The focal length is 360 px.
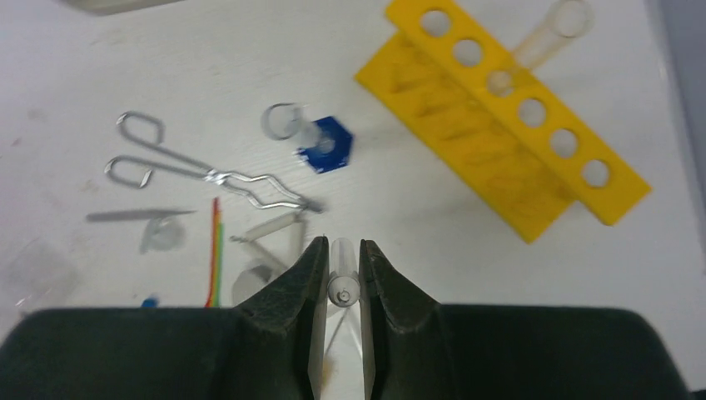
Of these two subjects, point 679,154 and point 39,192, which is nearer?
point 679,154

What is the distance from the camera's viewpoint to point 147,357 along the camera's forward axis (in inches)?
1.19

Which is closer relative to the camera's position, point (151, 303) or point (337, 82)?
point (337, 82)

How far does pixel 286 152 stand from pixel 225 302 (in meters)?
0.172

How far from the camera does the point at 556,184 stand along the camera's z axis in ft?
1.051

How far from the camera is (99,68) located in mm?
378

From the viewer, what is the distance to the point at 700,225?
344 mm

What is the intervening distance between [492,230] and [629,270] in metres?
0.138

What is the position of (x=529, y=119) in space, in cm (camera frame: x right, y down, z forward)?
(13.3, -5.9, 26.6)

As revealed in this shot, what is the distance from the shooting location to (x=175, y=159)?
1.238 feet

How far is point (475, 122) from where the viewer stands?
0.330 m

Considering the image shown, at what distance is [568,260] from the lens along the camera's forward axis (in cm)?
35.2

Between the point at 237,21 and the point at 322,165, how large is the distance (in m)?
0.170

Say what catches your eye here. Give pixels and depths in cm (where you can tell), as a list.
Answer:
- yellow tube rack (491, 150): 33.1 cm
- clear test tube (342, 285)

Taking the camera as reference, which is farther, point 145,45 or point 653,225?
point 145,45

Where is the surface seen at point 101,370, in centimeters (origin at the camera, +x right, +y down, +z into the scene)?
(-2.1, 1.4, 3.0)

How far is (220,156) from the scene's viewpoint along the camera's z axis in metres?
0.373

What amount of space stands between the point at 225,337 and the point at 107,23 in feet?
1.512
